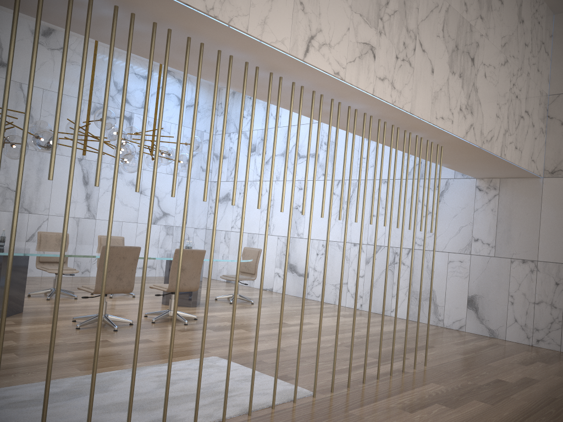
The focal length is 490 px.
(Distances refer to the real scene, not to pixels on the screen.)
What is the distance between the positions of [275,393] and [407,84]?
284 cm

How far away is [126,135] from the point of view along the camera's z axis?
704cm

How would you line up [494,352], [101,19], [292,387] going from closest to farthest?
1. [101,19]
2. [292,387]
3. [494,352]

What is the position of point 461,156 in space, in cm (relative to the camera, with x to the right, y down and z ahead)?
(229, -70, 623)

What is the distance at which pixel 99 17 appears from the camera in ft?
9.61

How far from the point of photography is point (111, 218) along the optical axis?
8.71ft

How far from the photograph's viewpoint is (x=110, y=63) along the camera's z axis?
2.62 meters

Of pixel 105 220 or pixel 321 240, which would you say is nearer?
pixel 321 240

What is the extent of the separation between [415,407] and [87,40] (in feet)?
11.6

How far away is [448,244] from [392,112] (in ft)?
14.4

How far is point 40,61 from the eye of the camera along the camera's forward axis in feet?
31.7

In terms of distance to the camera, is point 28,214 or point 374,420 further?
point 28,214

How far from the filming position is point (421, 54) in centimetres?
451

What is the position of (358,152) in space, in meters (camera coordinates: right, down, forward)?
(1.52, -1.16, 9.66)

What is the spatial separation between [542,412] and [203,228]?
966 cm

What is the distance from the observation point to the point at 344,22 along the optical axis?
3.66 m

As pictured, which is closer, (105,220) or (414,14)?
(414,14)

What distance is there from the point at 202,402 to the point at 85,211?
7.86 meters

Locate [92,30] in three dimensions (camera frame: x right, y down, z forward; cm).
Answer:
(-122, -116, 314)

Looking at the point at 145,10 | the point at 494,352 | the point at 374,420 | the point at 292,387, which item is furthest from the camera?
the point at 494,352

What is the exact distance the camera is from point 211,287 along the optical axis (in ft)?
34.8

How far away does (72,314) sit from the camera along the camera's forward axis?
6404 millimetres

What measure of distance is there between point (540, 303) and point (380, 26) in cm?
521
